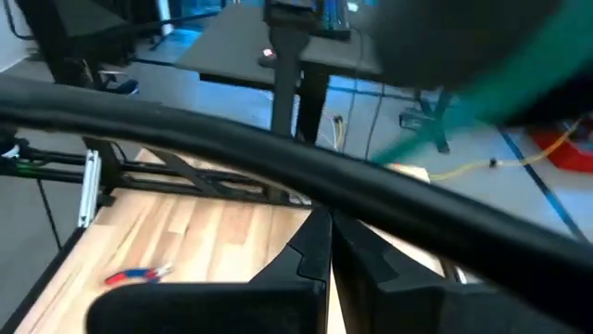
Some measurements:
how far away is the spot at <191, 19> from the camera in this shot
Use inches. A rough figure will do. Approx. 119 in
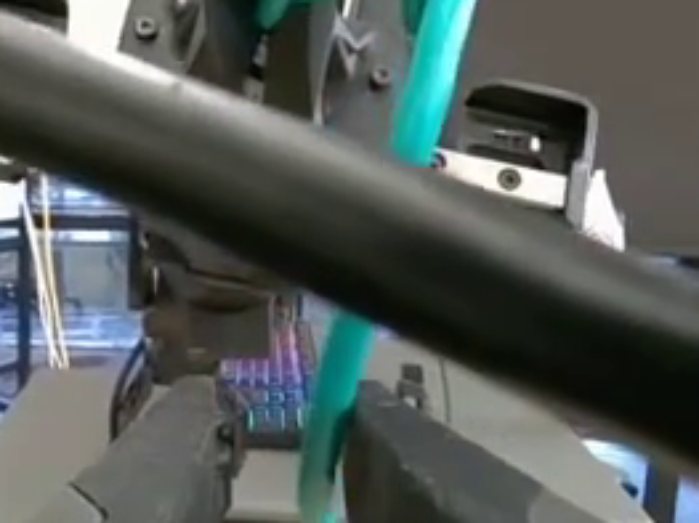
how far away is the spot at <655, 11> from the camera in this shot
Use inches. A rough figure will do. Approx. 131 in
